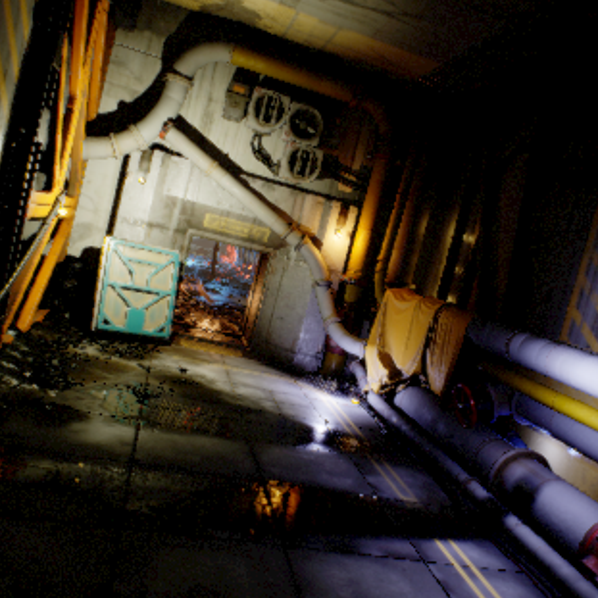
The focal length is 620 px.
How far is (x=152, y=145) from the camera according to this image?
1378 cm

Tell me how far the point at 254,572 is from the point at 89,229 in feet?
33.3

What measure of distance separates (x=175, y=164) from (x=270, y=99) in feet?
8.24

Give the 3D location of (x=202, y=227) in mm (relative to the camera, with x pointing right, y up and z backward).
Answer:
(-2168, 1637, -14372)

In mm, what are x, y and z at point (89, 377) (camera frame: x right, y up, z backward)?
(-3261, -1239, -9935)

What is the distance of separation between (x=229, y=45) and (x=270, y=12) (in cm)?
125

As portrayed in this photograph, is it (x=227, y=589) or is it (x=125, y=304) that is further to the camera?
(x=125, y=304)

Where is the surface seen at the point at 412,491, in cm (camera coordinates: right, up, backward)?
(154, -259, -817)

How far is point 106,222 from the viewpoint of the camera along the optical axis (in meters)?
13.8

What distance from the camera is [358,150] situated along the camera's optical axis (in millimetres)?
14635

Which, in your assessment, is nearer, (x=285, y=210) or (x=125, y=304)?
(x=125, y=304)

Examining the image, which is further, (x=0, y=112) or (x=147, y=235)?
(x=147, y=235)

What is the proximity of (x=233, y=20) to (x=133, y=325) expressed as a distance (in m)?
6.86

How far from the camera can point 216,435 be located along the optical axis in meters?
8.60

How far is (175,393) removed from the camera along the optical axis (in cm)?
1020

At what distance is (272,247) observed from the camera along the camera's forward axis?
14.8 metres

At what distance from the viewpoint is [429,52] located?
1208 cm

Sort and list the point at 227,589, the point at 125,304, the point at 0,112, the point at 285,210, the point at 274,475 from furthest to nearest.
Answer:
the point at 285,210, the point at 125,304, the point at 274,475, the point at 0,112, the point at 227,589

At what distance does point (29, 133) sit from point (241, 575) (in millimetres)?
6429

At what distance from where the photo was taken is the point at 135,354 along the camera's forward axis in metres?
12.0

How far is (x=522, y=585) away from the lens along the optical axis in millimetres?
6148

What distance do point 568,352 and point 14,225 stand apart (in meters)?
7.50

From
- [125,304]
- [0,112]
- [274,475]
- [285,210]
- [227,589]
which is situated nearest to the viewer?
[227,589]
